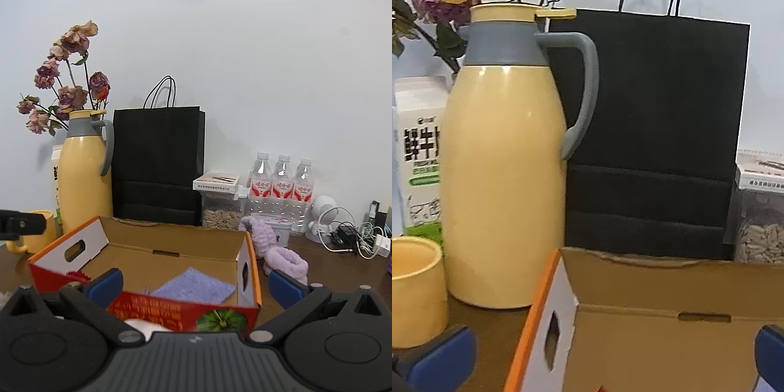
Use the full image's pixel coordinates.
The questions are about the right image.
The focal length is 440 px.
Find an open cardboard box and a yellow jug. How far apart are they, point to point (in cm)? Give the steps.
Open cardboard box: pixel (707, 275), depth ≈ 45.2 cm
Yellow jug: pixel (508, 193), depth ≈ 41.8 cm
Gap in the image plane ≈ 21.8 cm
Depth gap = 45.2 - 41.8 = 3.4 cm
Straight-line distance = √(gap in the image plane² + depth gap²) = √(21.8² + 3.4²) = 22.1 cm
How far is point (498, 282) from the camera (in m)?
0.440
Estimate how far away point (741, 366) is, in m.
0.390
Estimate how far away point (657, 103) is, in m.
0.534
